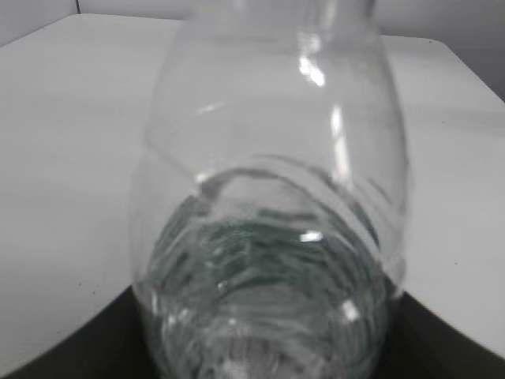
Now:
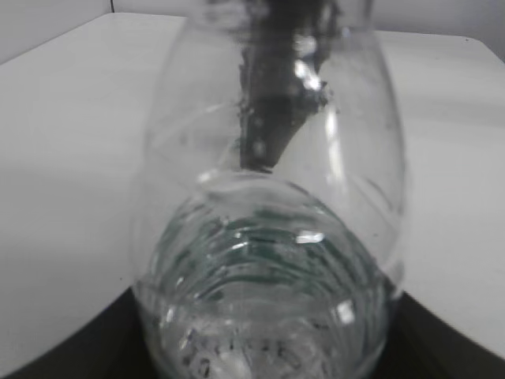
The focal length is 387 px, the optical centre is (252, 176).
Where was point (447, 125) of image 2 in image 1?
[414, 125]
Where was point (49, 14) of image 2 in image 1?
[12, 15]
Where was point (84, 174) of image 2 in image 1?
[53, 179]
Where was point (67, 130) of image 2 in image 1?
[34, 135]
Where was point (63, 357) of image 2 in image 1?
on the gripper
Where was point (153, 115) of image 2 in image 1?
[124, 118]
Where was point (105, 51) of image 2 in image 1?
[72, 53]
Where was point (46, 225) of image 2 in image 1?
[14, 234]
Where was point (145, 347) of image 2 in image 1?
on the gripper
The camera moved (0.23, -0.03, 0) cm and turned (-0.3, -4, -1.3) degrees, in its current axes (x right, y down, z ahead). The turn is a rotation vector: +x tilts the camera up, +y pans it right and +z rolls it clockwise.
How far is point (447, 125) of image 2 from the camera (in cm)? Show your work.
In image 1: (414, 125)
Lens distortion: small
Without the rotation = (414, 125) rotated by (0.3, 4, 1.3) degrees = (448, 125)
Shift in x = 448 − 447 = 1 px, too small to triangulate
Depth ≈ 36.8 cm
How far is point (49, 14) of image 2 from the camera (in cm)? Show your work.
In image 1: (12, 15)
Lens distortion: small
Without the rotation = (12, 15) rotated by (0.3, 4, 1.3) degrees = (51, 14)
Shift in x = 51 − 49 = 2 px, too small to triangulate
Depth ≈ 52.3 cm
